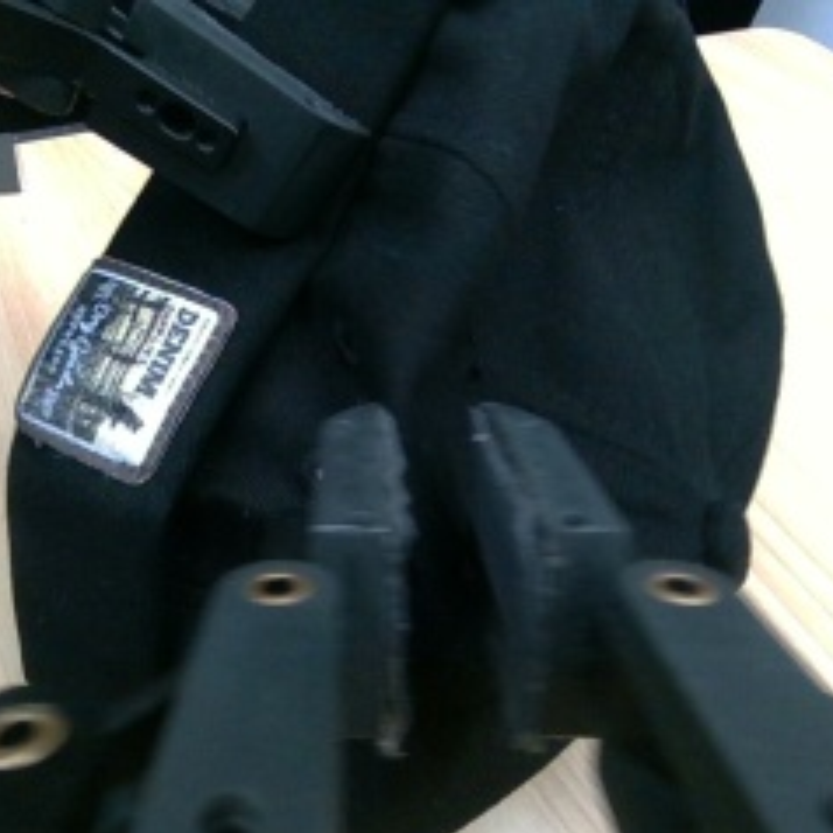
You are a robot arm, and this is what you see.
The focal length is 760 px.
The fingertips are 10.6 centimeters off the table.
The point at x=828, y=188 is 0.0 centimeters above the table.
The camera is 19.4 centimeters above the table.
